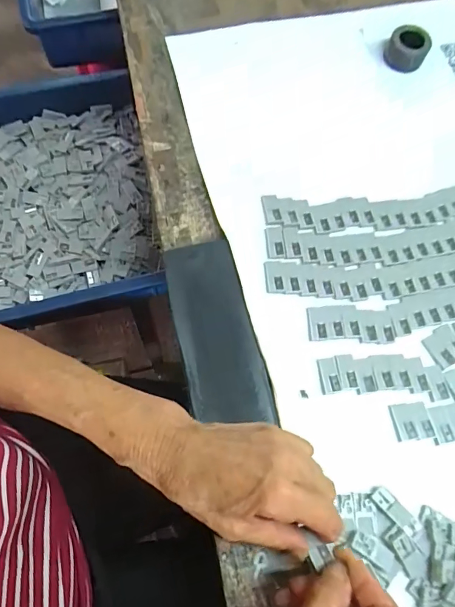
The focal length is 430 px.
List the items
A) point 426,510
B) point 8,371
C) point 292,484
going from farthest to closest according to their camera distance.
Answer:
point 426,510
point 8,371
point 292,484

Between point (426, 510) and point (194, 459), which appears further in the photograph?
point (426, 510)

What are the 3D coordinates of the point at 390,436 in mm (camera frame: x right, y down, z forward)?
(121, 100, 322)

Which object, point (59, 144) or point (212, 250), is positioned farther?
point (59, 144)

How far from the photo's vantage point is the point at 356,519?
29.2cm

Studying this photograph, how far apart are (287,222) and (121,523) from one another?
1.069 feet

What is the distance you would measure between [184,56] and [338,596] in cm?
47.9

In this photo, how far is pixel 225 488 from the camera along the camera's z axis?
225mm

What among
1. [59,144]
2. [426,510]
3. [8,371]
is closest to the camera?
[8,371]

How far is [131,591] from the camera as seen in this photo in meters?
0.38

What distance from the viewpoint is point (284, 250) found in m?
0.37

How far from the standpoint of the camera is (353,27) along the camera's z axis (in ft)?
1.55

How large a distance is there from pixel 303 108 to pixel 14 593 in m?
0.50

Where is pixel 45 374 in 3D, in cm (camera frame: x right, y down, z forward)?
(-11.6, 4.6, 26.8)

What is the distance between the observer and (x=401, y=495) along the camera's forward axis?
0.995ft

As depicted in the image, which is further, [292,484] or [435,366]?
[435,366]

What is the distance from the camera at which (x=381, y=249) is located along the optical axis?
0.37 metres

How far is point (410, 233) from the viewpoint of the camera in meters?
0.38

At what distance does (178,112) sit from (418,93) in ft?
0.83

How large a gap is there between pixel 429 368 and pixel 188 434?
20.3 centimetres

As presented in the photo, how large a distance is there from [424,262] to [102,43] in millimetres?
510

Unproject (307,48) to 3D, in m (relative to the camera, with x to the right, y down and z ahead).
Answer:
(0.079, -0.254, 0.465)

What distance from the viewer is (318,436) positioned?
314 mm
